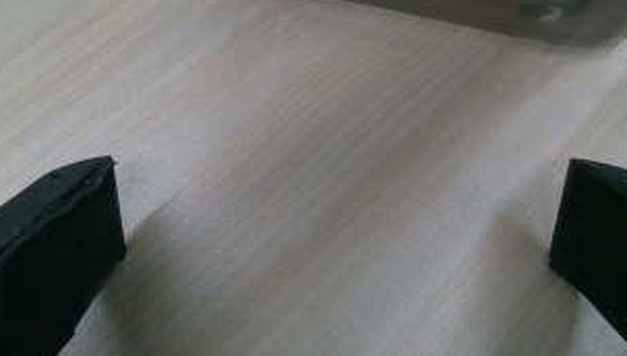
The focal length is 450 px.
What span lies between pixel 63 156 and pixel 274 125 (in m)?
0.053

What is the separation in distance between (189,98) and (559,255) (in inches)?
3.69

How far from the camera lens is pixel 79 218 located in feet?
0.236

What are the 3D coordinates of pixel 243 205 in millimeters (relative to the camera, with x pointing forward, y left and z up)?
(105, 17, -6)

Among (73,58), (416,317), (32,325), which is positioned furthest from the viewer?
(73,58)

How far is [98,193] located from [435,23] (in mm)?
100

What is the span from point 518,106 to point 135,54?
104 millimetres

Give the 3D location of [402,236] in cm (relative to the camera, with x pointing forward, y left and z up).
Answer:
(10.4, -2.0, -1.3)

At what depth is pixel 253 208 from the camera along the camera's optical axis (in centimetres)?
10.5

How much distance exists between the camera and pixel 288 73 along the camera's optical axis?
120 mm

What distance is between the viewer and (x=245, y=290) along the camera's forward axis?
0.323 feet

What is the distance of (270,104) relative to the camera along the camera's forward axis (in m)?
0.116

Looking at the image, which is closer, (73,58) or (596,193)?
(596,193)

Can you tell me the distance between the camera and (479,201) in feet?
0.355

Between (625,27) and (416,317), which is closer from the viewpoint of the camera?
(416,317)

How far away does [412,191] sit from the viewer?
0.356 ft

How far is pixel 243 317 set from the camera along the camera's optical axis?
96mm

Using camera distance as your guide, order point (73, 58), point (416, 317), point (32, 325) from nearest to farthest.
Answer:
point (32, 325) → point (416, 317) → point (73, 58)

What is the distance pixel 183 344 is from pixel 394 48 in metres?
0.091

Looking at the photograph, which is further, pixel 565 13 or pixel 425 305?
pixel 565 13

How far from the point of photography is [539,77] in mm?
122

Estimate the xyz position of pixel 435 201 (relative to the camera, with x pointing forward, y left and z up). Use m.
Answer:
(0.108, -0.029, -0.006)

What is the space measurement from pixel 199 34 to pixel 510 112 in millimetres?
87
